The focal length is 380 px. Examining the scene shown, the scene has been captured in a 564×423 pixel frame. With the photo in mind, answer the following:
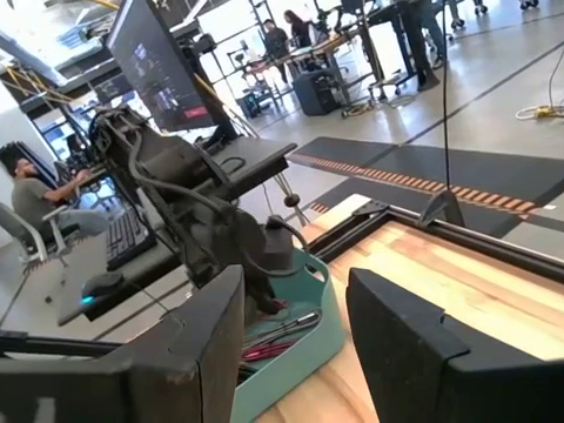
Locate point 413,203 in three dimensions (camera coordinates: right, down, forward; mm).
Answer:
(842, -49, 2493)

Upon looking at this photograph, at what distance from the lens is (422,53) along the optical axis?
4494mm

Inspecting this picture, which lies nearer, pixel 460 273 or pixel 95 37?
pixel 460 273

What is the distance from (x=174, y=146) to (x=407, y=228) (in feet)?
1.616

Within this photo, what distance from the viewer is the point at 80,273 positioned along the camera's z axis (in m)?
1.117

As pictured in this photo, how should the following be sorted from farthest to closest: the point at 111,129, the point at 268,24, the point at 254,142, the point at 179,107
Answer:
the point at 268,24, the point at 254,142, the point at 179,107, the point at 111,129

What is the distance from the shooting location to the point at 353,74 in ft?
17.356

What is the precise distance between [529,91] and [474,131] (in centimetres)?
69.8

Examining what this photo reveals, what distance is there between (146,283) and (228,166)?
0.419 meters

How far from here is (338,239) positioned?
79.5 cm

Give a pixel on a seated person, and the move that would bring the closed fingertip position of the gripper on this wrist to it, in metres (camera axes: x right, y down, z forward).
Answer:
(38,194), offset (-2.298, -0.179, 3.337)

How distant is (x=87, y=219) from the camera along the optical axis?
10.925 feet

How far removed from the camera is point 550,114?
2.760 meters

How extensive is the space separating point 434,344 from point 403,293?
0.023 meters

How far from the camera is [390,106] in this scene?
4511mm

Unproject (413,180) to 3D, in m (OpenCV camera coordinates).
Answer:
(0.937, -0.223, 2.774)

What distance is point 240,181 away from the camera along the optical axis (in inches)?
40.19
